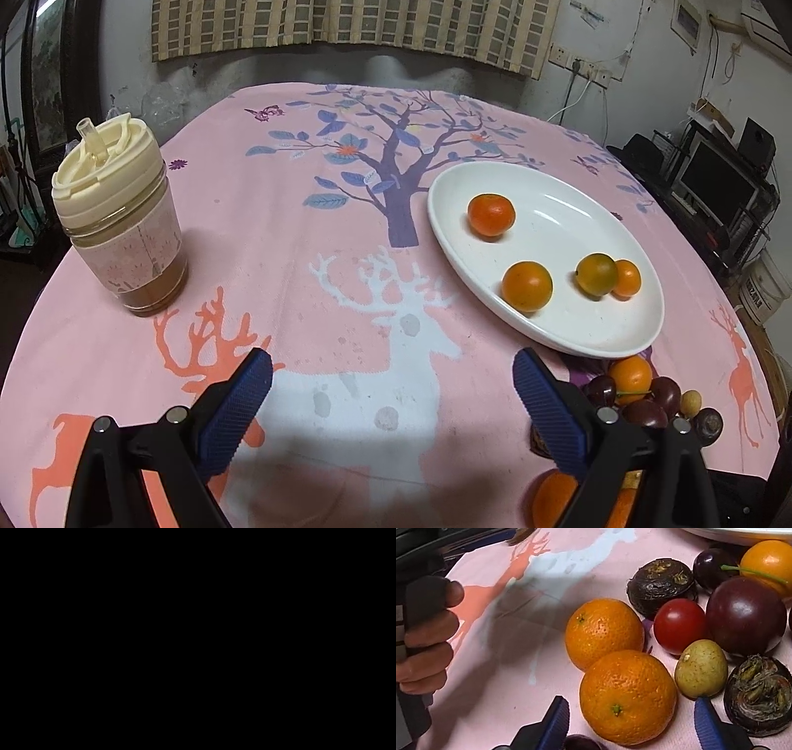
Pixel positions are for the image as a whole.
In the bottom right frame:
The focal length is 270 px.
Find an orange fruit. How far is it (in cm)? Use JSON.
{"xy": [773, 566], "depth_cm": 12.5}
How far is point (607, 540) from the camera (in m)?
0.253
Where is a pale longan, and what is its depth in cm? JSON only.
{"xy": [701, 669], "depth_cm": 11.4}
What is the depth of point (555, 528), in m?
0.318
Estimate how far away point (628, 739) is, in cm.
11.0
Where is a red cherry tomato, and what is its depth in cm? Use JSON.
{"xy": [680, 625], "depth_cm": 13.1}
